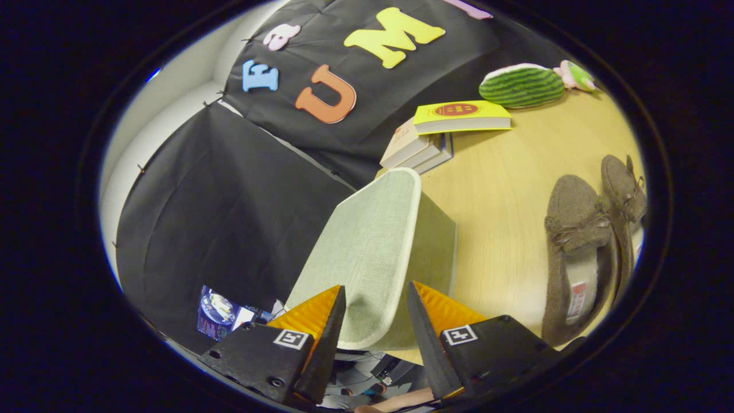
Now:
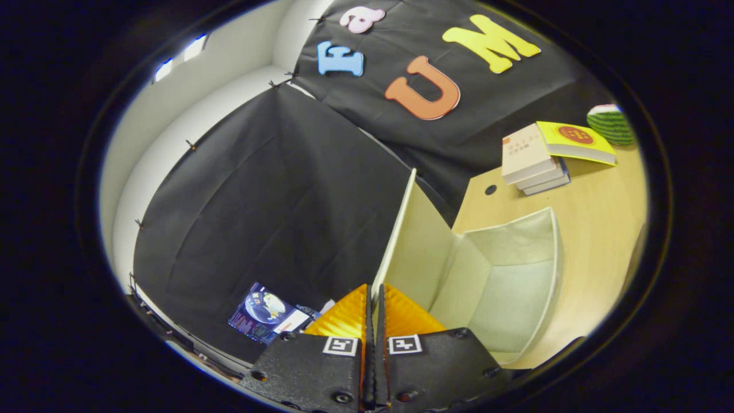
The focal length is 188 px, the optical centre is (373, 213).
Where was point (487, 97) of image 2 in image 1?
[381, 93]
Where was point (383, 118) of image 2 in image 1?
[296, 126]
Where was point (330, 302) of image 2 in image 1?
[277, 300]
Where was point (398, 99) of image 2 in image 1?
[306, 108]
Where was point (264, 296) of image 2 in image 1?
[213, 299]
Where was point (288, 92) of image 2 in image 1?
[218, 110]
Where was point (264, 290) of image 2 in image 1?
[211, 293]
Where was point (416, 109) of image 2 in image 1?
[321, 114]
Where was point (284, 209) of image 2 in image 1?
[219, 219]
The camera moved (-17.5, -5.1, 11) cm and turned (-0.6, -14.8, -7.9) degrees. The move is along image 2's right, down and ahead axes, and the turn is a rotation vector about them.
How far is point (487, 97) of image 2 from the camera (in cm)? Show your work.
In image 1: (381, 93)
Lens distortion: too large to triangulate
Depth by eye ≈ 50.0 cm
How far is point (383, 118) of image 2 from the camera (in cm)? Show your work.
In image 1: (296, 126)
Lens distortion: too large to triangulate
Depth by eye ≈ 90.6 cm
